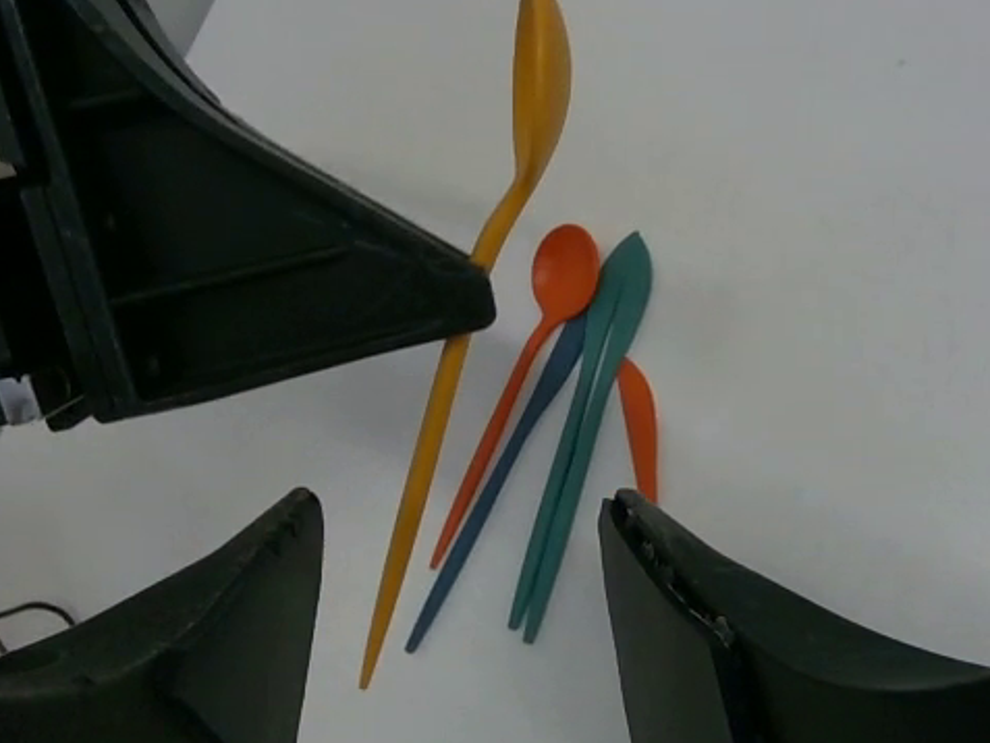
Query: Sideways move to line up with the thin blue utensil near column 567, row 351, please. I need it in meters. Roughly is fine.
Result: 0.05 m right
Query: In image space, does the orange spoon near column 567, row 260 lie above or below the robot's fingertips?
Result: above
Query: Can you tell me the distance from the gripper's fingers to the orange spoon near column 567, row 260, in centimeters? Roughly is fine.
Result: about 25 cm
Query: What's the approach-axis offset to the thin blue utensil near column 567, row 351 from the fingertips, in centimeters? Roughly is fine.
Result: about 18 cm
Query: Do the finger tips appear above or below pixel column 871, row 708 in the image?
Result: above
